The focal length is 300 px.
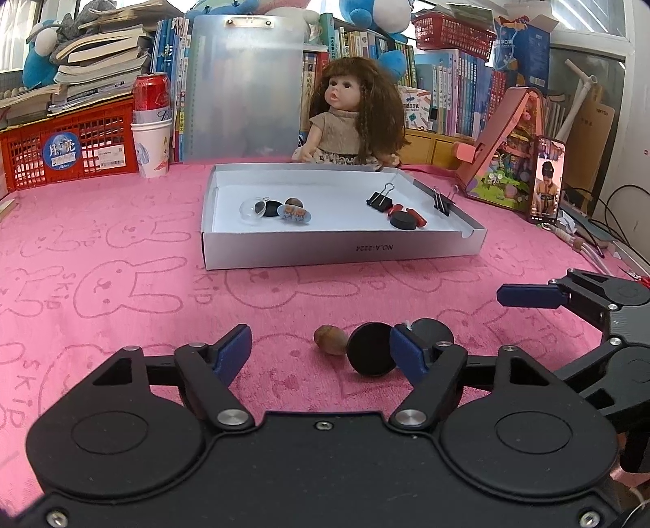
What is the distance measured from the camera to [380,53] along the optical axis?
57.9cm

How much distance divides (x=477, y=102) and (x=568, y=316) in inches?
25.51

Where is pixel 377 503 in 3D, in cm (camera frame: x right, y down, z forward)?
(0.9, 4.1, 3.7)

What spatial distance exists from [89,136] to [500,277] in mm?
715

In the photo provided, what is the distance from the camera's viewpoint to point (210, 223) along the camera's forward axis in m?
0.298

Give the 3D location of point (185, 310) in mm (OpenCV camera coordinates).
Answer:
(-102, 40, 204)

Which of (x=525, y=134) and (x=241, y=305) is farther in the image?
(x=525, y=134)

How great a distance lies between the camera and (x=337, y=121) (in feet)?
1.639

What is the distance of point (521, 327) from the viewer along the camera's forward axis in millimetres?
226

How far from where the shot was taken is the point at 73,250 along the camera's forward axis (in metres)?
0.244

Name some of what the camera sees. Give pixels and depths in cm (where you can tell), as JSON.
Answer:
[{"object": "doll", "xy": [349, 118], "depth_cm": 49.8}, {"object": "black disc", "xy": [372, 353], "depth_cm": 16.7}, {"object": "brown nut", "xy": [330, 340], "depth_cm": 18.0}, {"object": "phone", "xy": [546, 180], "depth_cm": 44.3}, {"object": "clear ball", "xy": [254, 211]}, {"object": "shallow silver box", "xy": [341, 247], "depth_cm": 26.8}]

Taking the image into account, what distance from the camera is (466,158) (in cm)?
53.0

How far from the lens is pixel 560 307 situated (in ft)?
0.836

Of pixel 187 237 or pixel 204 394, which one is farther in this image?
pixel 187 237

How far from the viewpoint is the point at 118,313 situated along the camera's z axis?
187 mm

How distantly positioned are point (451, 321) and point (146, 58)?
61.2 cm

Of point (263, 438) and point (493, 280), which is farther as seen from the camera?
point (493, 280)

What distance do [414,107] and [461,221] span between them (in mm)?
384
